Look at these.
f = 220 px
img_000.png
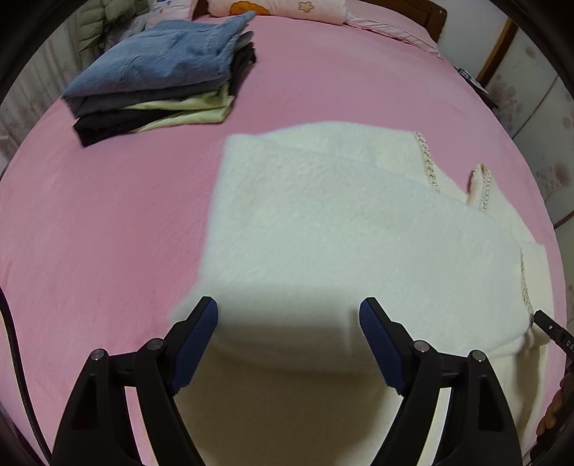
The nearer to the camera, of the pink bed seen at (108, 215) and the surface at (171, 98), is the pink bed seen at (108, 215).
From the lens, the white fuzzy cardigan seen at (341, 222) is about 0.164 m away.
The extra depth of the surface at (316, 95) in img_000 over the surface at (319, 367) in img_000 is 0.144 m.
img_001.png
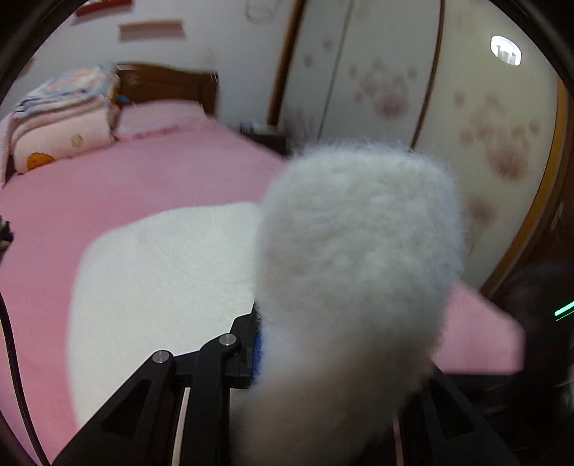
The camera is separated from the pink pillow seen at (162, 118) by 0.976 m.
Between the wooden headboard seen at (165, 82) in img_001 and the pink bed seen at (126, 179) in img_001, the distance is 1.102 m.
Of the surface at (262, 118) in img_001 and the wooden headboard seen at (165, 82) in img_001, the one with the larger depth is the surface at (262, 118) in img_001.
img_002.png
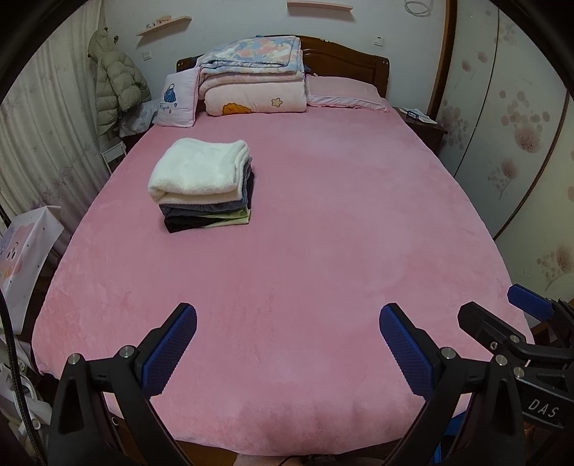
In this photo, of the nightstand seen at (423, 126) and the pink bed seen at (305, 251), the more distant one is the nightstand.
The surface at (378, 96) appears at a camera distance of 1.297 m.
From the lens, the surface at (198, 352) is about 0.388 m away.
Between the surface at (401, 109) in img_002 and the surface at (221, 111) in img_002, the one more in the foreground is the surface at (221, 111) in img_002.
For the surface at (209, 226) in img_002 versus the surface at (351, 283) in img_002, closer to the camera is the surface at (351, 283) in img_002.
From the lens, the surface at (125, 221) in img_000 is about 0.160 m away.
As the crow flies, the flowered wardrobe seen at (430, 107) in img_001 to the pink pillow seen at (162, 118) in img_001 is 1.474 m.
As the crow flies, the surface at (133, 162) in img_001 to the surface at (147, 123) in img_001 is 0.534 m.
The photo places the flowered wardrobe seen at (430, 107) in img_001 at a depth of 0.801 m.
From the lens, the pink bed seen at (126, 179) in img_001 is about 0.503 m away.
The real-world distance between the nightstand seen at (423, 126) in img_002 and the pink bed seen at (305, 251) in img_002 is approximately 1.646 m.
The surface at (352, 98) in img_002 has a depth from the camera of 1.250 m.
